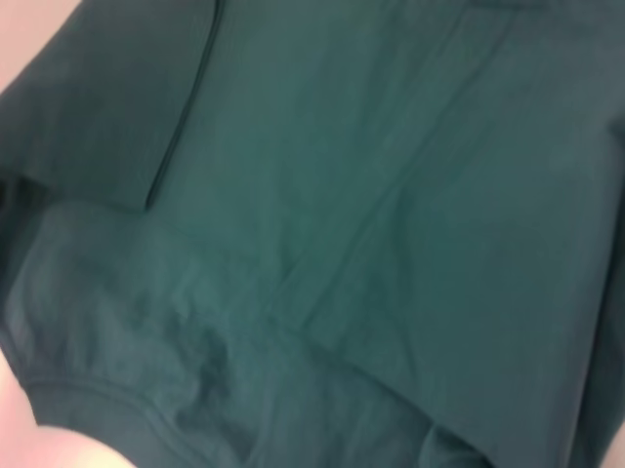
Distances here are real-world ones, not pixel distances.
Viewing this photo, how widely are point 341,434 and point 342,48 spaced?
196 millimetres

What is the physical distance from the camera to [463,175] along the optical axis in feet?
0.85

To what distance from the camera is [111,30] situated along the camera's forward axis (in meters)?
0.40

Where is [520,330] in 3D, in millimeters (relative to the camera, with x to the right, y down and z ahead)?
(76, 36, 226)

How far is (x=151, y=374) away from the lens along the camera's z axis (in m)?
0.30

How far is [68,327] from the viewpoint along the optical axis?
1.123 ft

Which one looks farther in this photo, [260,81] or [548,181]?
[260,81]

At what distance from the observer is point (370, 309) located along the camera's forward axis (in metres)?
0.26

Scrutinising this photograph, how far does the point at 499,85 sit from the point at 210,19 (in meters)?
0.19

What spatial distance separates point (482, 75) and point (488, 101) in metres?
0.01

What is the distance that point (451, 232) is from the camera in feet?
0.83

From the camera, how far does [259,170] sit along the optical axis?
31.5 centimetres

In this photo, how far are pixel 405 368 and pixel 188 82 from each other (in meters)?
0.22

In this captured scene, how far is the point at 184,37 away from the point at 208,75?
0.04m

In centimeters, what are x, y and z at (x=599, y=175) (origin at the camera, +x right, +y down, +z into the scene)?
(10.8, -2.3, 23.0)

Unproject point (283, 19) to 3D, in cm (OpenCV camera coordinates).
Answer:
(-2.0, -12.6, 34.4)

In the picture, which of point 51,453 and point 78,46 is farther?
point 78,46

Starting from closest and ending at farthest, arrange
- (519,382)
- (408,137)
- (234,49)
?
(519,382)
(408,137)
(234,49)

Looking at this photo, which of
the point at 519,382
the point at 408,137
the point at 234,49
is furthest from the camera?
the point at 234,49

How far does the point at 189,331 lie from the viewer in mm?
301

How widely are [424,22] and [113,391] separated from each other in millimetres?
247

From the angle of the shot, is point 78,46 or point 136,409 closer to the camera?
point 136,409

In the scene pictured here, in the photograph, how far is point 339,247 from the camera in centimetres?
27.6
